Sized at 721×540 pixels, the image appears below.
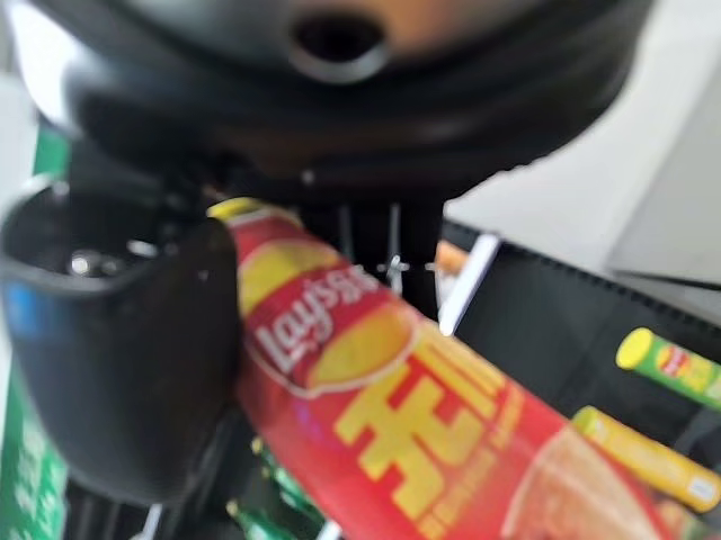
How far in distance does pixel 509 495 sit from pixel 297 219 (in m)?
0.075

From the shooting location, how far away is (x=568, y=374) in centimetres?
65.9

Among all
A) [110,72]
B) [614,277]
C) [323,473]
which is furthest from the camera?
[614,277]

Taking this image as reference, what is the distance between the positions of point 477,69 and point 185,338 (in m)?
0.064

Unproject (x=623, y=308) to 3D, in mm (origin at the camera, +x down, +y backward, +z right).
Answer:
(50, -615, 477)

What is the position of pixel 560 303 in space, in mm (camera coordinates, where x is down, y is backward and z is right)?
(42, -656, 387)

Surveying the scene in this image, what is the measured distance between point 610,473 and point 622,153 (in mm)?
823

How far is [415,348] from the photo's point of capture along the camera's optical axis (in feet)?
0.246

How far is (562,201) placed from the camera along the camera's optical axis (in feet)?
2.385

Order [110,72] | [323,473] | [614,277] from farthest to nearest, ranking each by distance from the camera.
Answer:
[614,277] > [323,473] > [110,72]

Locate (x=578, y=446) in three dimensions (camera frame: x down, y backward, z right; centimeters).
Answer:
(3.4, -7.0, 4.5)

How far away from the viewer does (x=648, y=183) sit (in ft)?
2.165

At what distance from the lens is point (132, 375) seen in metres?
0.054

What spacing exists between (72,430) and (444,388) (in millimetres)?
68

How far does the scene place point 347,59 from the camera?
47 mm

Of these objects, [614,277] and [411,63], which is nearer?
[411,63]

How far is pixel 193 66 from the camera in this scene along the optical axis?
4.7cm

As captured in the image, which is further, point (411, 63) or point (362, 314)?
point (362, 314)

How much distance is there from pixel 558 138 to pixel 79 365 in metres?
0.090

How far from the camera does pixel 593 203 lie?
70.3cm

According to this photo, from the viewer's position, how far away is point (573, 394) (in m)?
0.657

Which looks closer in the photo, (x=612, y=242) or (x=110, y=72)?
(x=110, y=72)

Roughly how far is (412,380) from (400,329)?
0.012 meters
